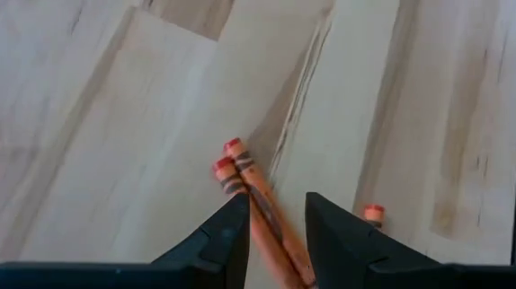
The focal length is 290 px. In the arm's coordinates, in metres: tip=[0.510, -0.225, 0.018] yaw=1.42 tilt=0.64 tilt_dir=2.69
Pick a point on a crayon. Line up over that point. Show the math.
Crayon: pixel (272, 253)
Spot straight below the gripper: (269, 210)
Error right in the picture: about 0.002 m
Error up in the picture: about -0.018 m
Picture right, in the arm's axes = (cos(yaw), sin(yaw)) = (cos(1.42), sin(1.42)) = (0.150, 0.989)
Picture up, in the arm's axes = (-sin(yaw), cos(yaw)) = (-0.989, 0.150)
Move = error right * picture right + error up * picture up = 0.002 * (0.150, 0.989) + (-0.018) * (-0.989, 0.150) = (0.018, -0.001) m
Goal = tip + move = (0.510, -0.225) + (0.018, -0.001) = (0.528, -0.226) m
Distance to move = sqrt(0.018^2 + (-0.001)^2) = 0.018 m
Lined up before moving (within 0.02 m)? 0.018 < 0.02, so yes
